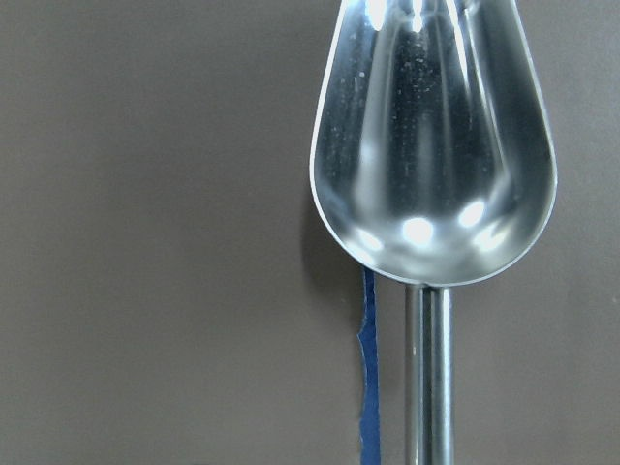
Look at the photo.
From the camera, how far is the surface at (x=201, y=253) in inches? about 8.9 inches
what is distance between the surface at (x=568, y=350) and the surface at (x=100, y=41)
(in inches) about 11.0 inches
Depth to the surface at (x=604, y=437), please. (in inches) about 8.8 inches
